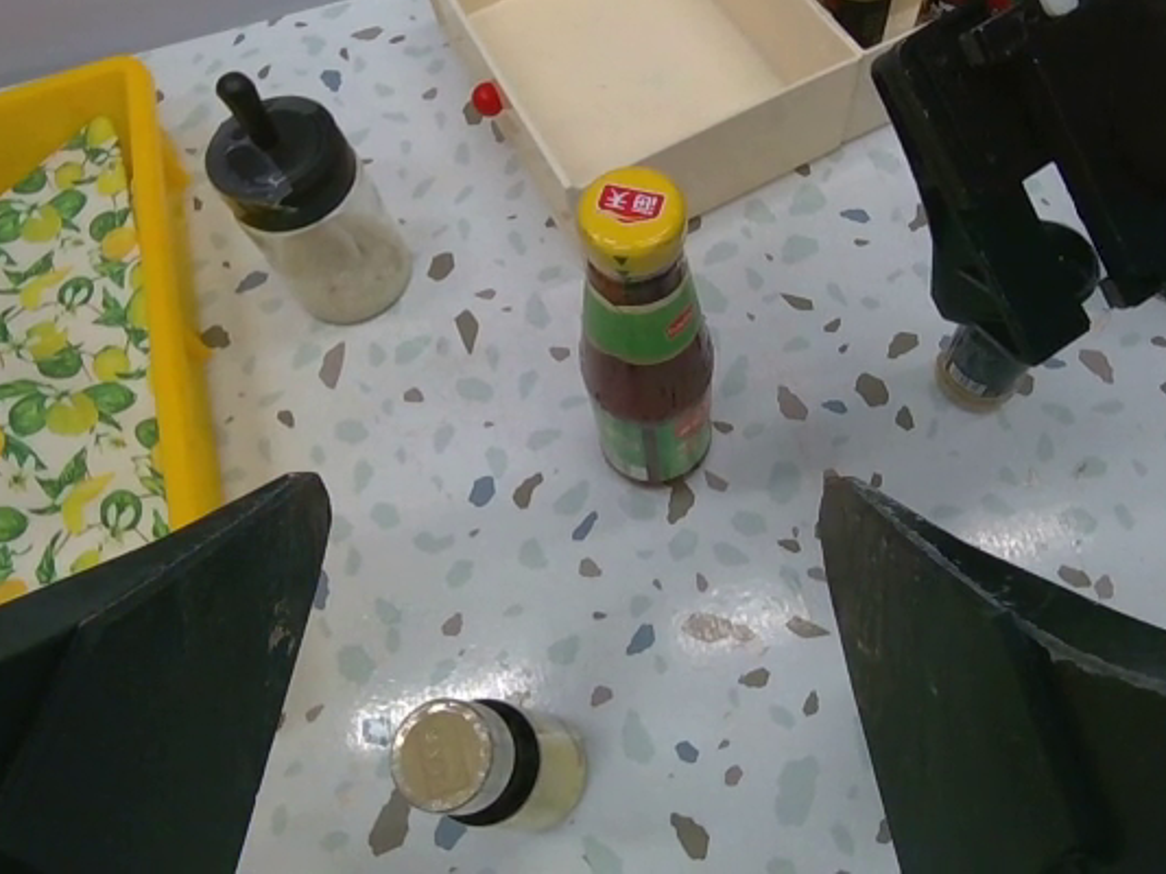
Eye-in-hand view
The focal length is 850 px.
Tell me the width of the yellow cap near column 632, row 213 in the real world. 0.031 meters
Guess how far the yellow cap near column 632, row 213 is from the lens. 0.249 meters
